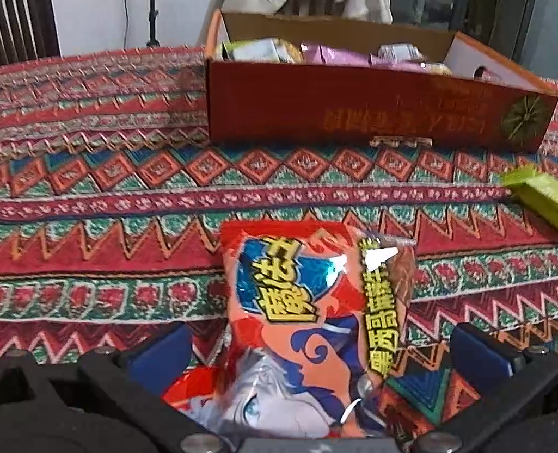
From the camera's viewpoint, the farther of the point at (430, 8) and the point at (348, 70) is the point at (430, 8).
Of the point at (96, 344) and the point at (165, 208), the one with the larger depth is the point at (165, 208).
The depth at the point at (259, 274) is 170 millimetres.
The distance between the lens and the point at (349, 257) is 179 millimetres.
Relative to the camera, the point at (445, 47) sits at a depth of 485 millimetres.
